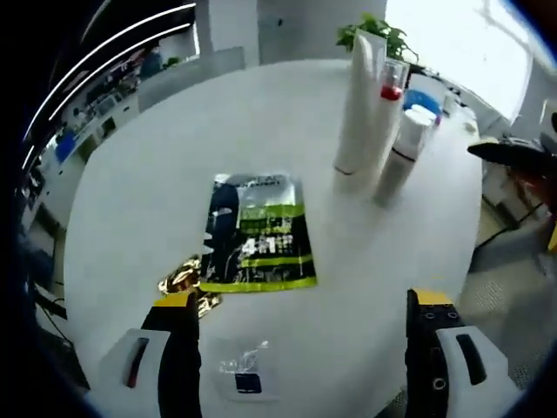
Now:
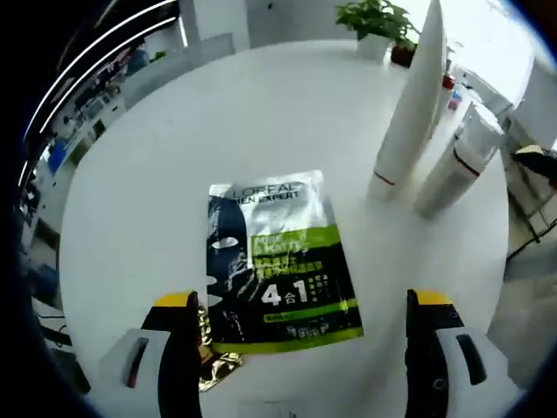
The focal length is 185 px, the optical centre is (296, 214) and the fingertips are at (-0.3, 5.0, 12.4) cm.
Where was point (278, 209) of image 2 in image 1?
[263, 192]
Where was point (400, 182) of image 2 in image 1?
[355, 172]
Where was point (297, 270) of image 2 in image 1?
[270, 230]
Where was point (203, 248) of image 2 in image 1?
[204, 216]
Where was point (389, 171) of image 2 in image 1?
[343, 164]
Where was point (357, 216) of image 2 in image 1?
[321, 199]
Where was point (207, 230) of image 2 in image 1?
[210, 203]
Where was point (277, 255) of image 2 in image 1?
[257, 220]
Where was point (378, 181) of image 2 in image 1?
[338, 173]
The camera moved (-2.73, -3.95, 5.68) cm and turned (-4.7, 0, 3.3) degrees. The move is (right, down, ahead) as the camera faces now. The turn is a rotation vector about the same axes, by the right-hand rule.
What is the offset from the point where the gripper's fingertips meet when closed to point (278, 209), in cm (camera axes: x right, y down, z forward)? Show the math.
In image 1: (263, 192)
Lens distortion: small
Corrected for the turn = (263, 192) rotated by (4.7, 0, -3.3) degrees = (261, 178)
Parallax in y = 178 - 209 = -31 px
Pixels from centre = 178 - 214 = -36 px
Depth = (focal length · move down - pixels from centre · move ahead) / parallax = (185 · (-3.95) - (-36) · 5.68) / (-31) = (-730.75 - (-204.48)) / (-31) = -526.27 / (-31) = 17.0 cm
Right of the camera = (x - centre x) · depth / focal length = (278 - 296) · 17.0 / 185 = -1.7 cm
Down from the camera = (y - centre y) · depth / focal length = (209 - 214) · 17.0 / 185 = -0.5 cm
Offset = (right, down, depth) - fingertips = (-1.7, -0.5, 17.0) - (-0.3, 5.0, 12.4) = (-1.4, -5.5, 4.6) cm
Would closing now pinch that exact spot? no
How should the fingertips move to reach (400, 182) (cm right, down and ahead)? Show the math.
In image 1: (355, 172)
Lens distortion: too large to triangulate
Depth ≈ 14.2 cm
Right of the camera ≈ 9.1 cm
Down from the camera ≈ -2.8 cm
Offset = (right, down, depth) - fingertips = (9.1, -2.8, 14.2) - (-0.3, 5.0, 12.4) = (9.4, -7.8, 1.8) cm
Would closing now pinch that exact spot? no
